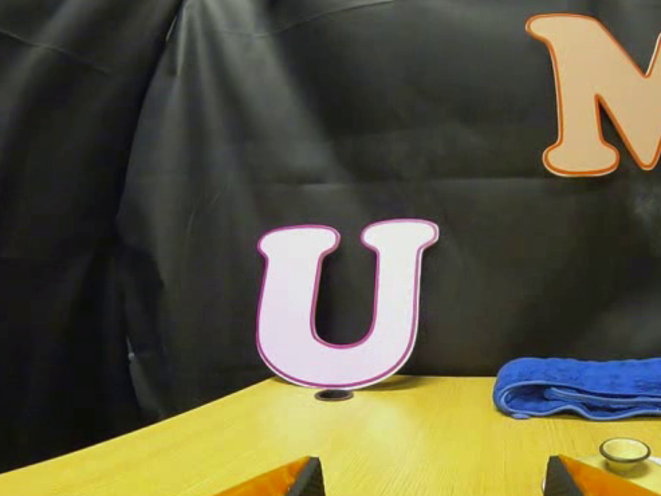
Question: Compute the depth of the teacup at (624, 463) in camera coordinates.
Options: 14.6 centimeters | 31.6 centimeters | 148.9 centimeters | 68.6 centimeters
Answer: 14.6 centimeters

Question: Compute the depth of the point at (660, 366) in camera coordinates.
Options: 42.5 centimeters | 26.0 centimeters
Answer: 42.5 centimeters

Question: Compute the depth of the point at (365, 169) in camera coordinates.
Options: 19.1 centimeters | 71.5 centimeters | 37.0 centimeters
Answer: 71.5 centimeters

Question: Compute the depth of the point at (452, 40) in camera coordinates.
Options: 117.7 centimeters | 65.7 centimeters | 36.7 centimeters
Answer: 65.7 centimeters

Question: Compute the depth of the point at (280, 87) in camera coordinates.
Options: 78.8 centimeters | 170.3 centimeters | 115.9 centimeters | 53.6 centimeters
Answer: 78.8 centimeters

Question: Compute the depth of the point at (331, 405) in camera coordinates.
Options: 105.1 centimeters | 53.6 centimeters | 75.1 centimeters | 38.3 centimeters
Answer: 53.6 centimeters

